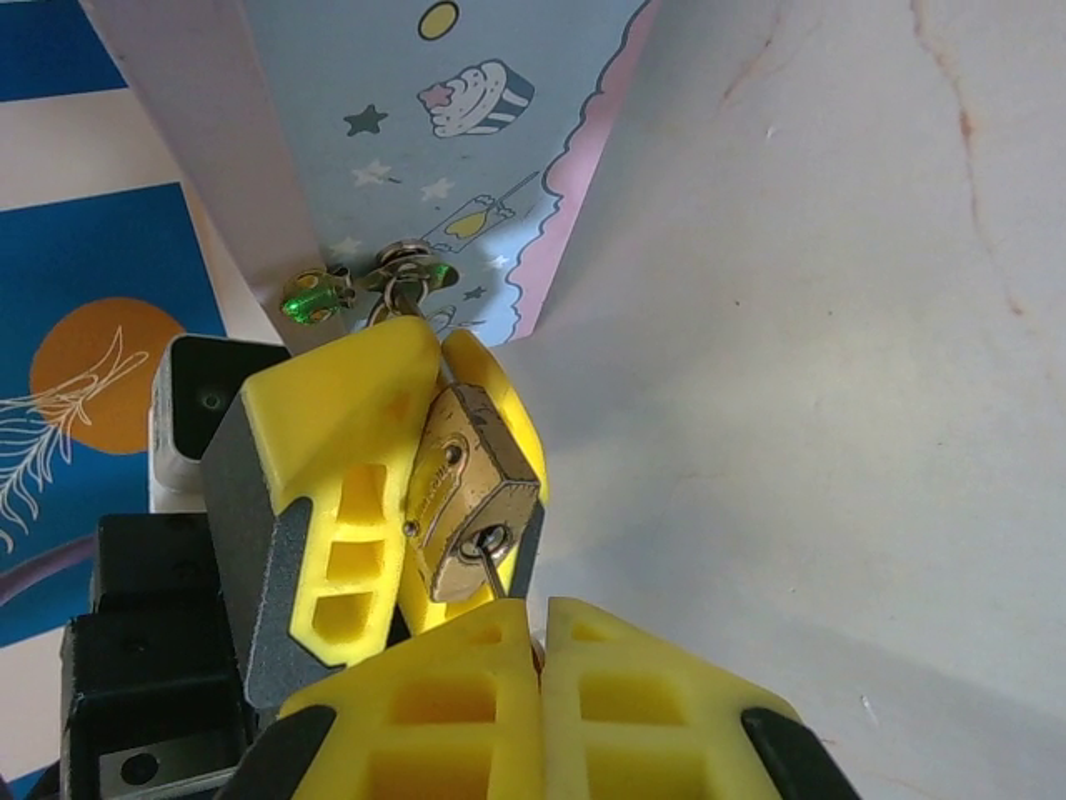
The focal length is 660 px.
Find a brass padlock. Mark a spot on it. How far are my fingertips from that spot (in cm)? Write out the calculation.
Where the fingertips would meet: at (539, 634), depth ≈ 9.4 cm
Brass padlock: at (475, 487), depth ≈ 10.4 cm
Ahead = object depth - fingertip depth = 10.4 - 9.4 = 1.0 cm
Right of the fingertips ≈ -1.0 cm
Down from the fingertips ≈ -2.0 cm
Straight-line distance = √(ahead² + right² + down²) = √(1.0² + (-1.0)² + (-2.0)²) = 2.4 cm
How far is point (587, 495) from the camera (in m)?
0.227
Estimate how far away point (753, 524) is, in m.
0.142
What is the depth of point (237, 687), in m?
0.134
